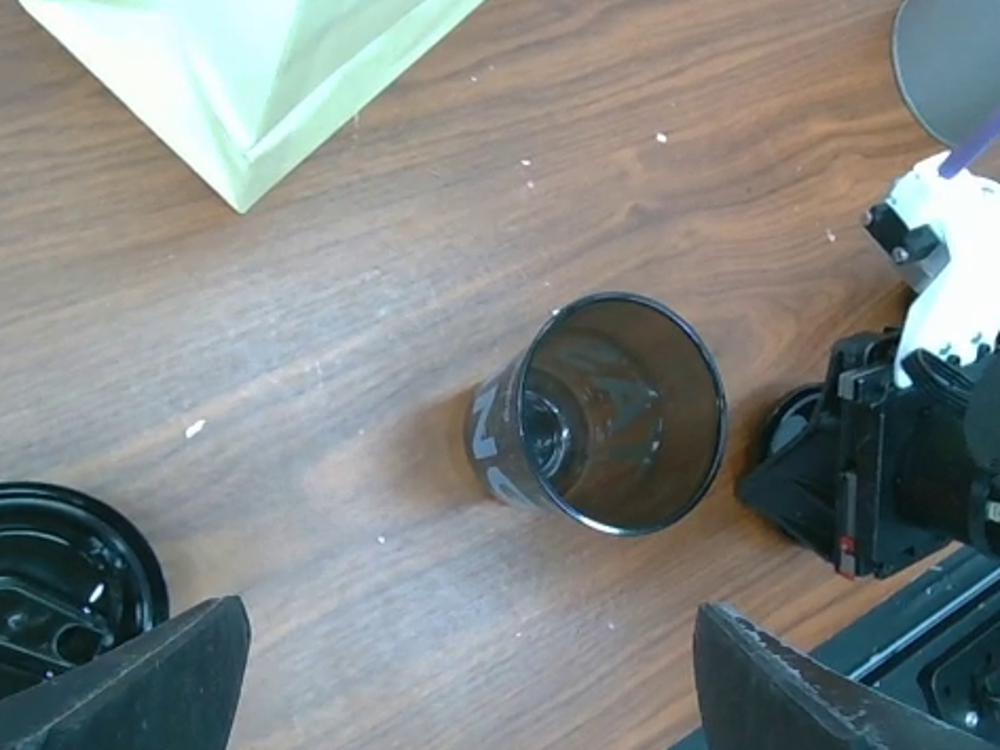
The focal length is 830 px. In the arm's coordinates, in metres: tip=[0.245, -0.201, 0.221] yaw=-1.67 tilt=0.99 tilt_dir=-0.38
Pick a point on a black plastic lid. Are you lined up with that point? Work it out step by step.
Black plastic lid: at (7, 582)
Where the gripper would land if it went straight down: (292, 583)
Offset right in the image ≈ -0.098 m
Offset up in the image ≈ 0.002 m
Image right, in the arm's axes = (cos(yaw), sin(yaw)) = (cos(-1.67), sin(-1.67)) = (-0.099, -0.995)
Image up, in the arm's axes = (-sin(yaw), cos(yaw)) = (0.995, -0.099)
Move = offset right × image right + offset up × image up = -0.098 × (-0.099, -0.995) + 0.002 × (0.995, -0.099) = (0.012, 0.097) m
Target = tip + move = (0.245, -0.201) + (0.012, 0.097) = (0.257, -0.104) m
Length of the move = √(0.012² + 0.097²) = 0.098 m
Lined up (within 0.02 m)? 0.098 ≥ 0.02, so no
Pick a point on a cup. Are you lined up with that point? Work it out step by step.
Cup: at (599, 427)
Where the gripper would land if it went straight down: (292, 583)
Offset right in the image ≈ 0.135 m
Offset up in the image ≈ 0.071 m
Image right, in the arm's axes = (cos(yaw), sin(yaw)) = (cos(-1.67), sin(-1.67)) = (-0.099, -0.995)
Image up, in the arm's axes = (-sin(yaw), cos(yaw)) = (0.995, -0.099)
Move = offset right × image right + offset up × image up = 0.135 × (-0.099, -0.995) + 0.071 × (0.995, -0.099) = (0.057, -0.141) m
Target = tip + move = (0.245, -0.201) + (0.057, -0.141) = (0.302, -0.342) m
Length of the move = √(0.057² + (-0.141)²) = 0.152 m
Lined up (within 0.02 m)? 0.152 ≥ 0.02, so no
